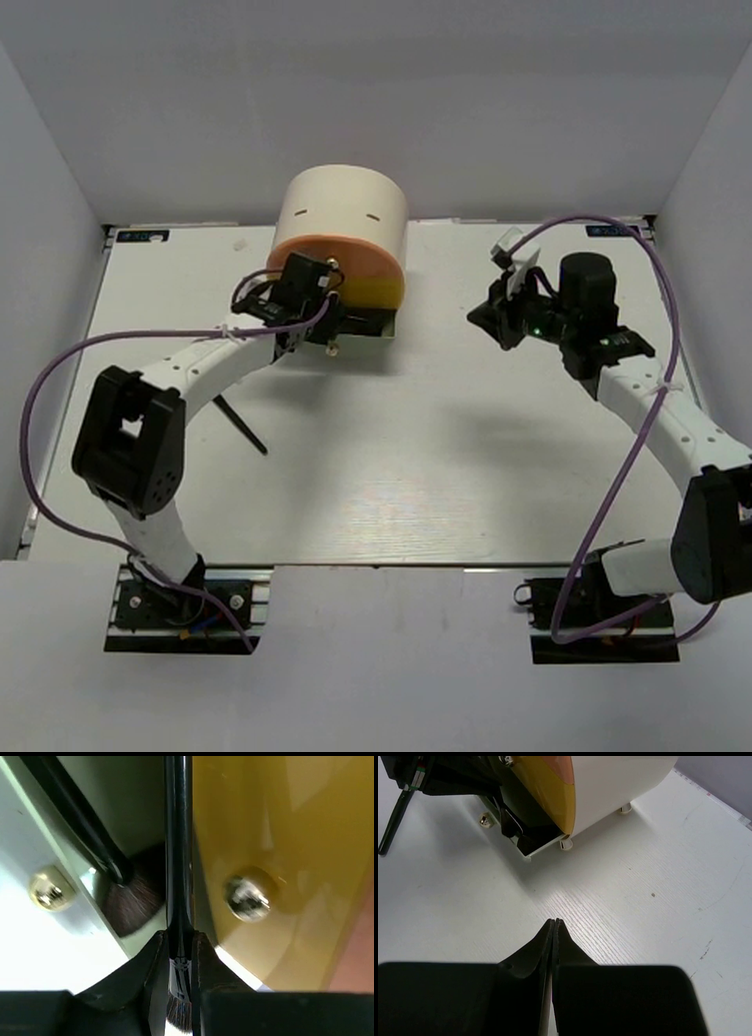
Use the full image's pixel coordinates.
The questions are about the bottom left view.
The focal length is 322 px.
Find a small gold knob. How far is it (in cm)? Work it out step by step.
Position in the image: (248, 896)
Opposite edges: (232, 876), (269, 913)
Span in the image = sqrt((269 - 232)**2 + (913 - 876)**2) = 52 px
True span ~ 2.2 cm
Distance = focal length * true span / span in the image = 322 * 2.2 / 52 = 13.6 cm
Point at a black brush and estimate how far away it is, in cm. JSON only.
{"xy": [176, 826], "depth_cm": 11.3}
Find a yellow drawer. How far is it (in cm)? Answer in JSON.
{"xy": [305, 810], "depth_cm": 9.6}
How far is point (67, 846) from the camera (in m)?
0.21
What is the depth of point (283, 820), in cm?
10.5
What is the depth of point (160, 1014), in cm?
10.9
